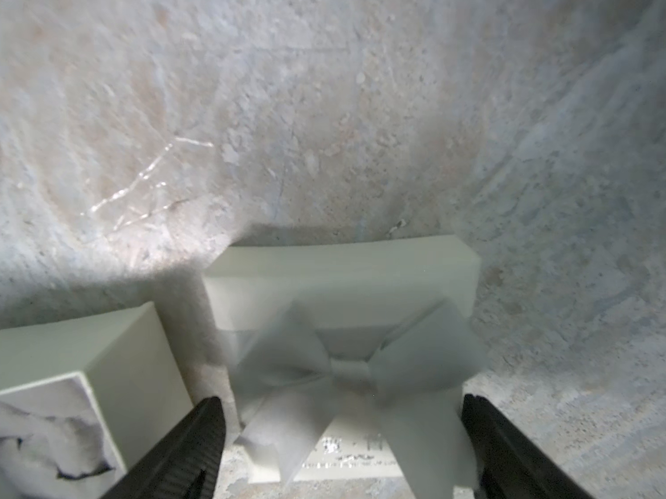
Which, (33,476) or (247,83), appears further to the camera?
(33,476)

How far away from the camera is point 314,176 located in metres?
0.089

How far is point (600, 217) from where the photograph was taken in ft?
0.299

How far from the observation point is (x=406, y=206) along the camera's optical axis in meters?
0.091

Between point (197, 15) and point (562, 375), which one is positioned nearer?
point (197, 15)

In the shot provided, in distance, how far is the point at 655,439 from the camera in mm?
121

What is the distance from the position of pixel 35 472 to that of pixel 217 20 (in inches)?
5.66

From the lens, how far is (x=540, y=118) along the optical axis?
0.272ft

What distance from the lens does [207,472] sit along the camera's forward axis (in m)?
0.087

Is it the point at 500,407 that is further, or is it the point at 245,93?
the point at 500,407

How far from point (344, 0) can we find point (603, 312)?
123 mm

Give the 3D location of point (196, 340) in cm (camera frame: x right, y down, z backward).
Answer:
(-4.8, 3.0, -10.8)

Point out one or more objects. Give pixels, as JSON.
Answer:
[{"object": "white lid", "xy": [346, 298]}]

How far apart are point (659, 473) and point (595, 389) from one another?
0.058m

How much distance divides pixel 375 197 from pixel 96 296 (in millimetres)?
98

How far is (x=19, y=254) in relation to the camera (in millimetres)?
98

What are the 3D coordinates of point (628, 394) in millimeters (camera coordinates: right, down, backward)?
(113, 52, -114)

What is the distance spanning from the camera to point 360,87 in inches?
3.21
